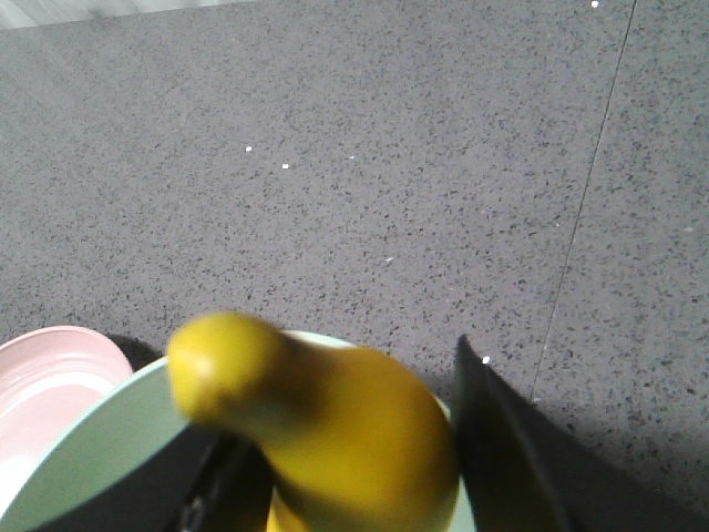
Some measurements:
Question: Is the plate located at column 58, row 370 at a distance of less than 20 centimetres from the tips of the gripper fingers?
Answer: No.

